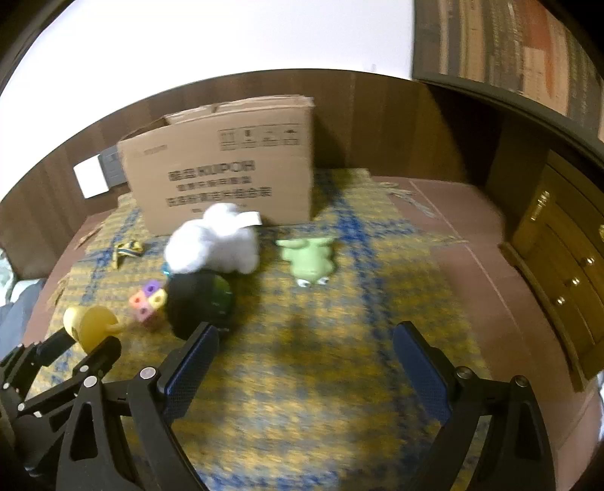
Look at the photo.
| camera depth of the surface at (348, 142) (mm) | 382 |
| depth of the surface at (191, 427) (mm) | 127 |
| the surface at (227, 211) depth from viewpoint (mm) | 210 |
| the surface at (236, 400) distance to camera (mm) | 147 |
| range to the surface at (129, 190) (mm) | 373 |
